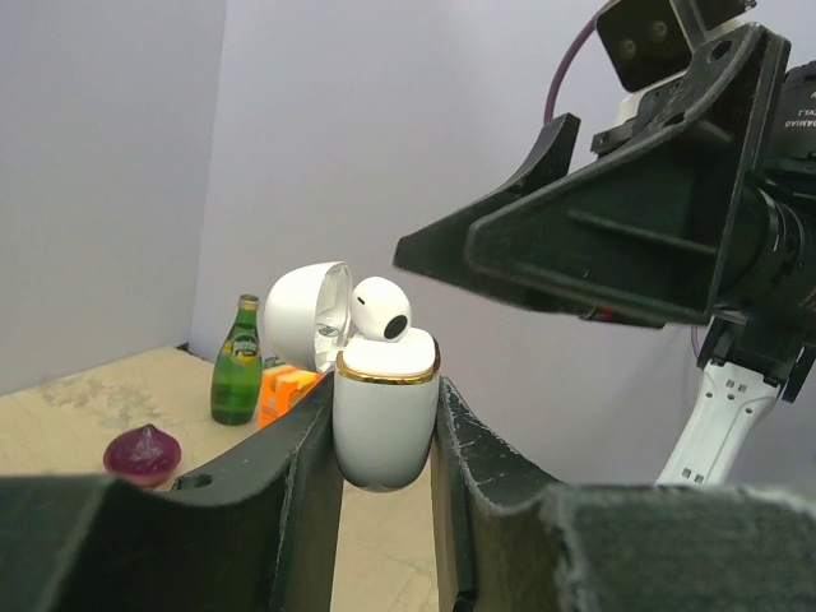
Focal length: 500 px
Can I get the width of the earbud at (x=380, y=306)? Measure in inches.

Maybe 0.6 in.

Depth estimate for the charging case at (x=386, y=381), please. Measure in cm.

Approximately 11.0 cm.

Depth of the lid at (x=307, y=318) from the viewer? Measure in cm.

Its depth is about 12.2 cm.

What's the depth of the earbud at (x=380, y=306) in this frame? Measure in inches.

Estimated at 5.0 in.

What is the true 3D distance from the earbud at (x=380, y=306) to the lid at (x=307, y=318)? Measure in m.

About 0.018 m.

